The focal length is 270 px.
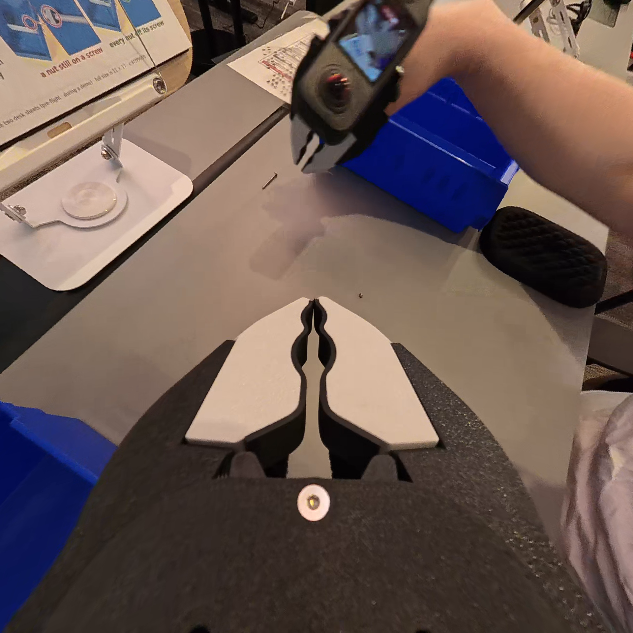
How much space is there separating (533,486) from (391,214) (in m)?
0.39

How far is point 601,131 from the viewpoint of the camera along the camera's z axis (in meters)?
0.26

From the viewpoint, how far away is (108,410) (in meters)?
0.27

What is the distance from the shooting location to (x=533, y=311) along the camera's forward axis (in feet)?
1.24

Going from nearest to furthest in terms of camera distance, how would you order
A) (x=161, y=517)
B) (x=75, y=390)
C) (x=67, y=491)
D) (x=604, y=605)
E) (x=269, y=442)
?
(x=161, y=517) < (x=269, y=442) < (x=67, y=491) < (x=75, y=390) < (x=604, y=605)

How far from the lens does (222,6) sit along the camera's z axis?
183.7cm

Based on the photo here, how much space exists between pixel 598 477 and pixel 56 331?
2.186 feet

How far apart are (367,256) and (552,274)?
0.873ft

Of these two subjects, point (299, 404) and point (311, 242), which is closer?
point (299, 404)

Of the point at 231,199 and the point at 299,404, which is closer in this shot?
the point at 299,404

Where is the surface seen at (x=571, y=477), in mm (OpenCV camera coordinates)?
(341, 216, 356)

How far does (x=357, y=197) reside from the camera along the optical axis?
1.369ft

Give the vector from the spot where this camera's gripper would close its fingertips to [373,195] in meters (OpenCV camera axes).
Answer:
(0.091, -0.186, 0.279)

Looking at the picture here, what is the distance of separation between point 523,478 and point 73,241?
59.8cm

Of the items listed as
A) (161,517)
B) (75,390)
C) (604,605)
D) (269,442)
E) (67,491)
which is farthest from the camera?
(604,605)

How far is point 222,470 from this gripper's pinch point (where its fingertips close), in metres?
0.10

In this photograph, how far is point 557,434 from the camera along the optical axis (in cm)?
31.5

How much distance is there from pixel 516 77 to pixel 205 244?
37.7 cm

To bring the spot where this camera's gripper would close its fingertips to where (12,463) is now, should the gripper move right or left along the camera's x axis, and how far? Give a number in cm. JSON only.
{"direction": "left", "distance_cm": 25.6}

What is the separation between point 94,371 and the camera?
0.928 feet

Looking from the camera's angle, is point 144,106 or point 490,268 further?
point 490,268

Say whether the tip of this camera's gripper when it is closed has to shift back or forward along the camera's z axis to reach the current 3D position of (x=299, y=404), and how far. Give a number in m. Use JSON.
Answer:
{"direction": "back", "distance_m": 0.071}

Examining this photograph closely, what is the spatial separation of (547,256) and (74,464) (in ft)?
1.87

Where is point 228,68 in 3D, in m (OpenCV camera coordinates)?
(-0.165, -0.468, 0.500)

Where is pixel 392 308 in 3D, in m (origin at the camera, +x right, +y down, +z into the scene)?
(0.100, -0.011, 0.353)

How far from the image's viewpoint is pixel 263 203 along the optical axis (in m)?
0.39

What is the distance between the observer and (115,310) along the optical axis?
30.9 cm
